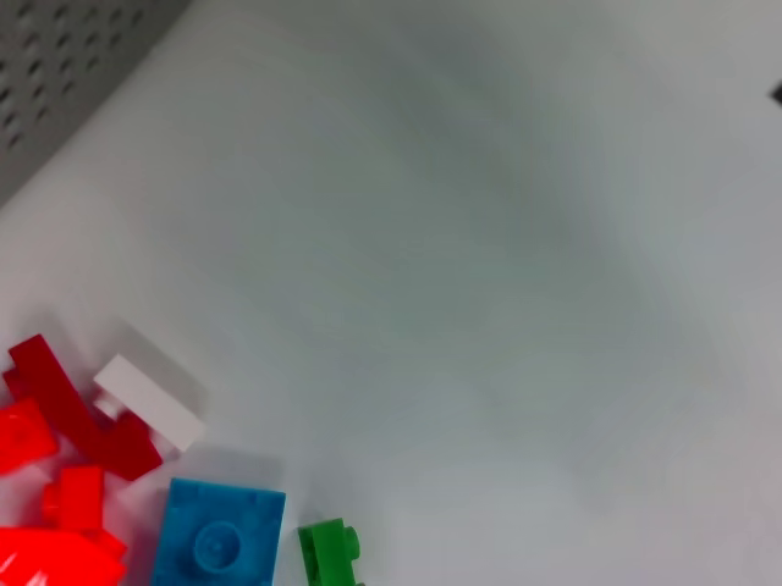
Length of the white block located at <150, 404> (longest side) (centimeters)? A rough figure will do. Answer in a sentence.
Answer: Measured along its longest side, the white block located at <150, 404> is about 3 cm.
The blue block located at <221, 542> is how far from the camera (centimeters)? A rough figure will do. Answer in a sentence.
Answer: Seen from the camera, the blue block located at <221, 542> lies at a depth of 20 cm.
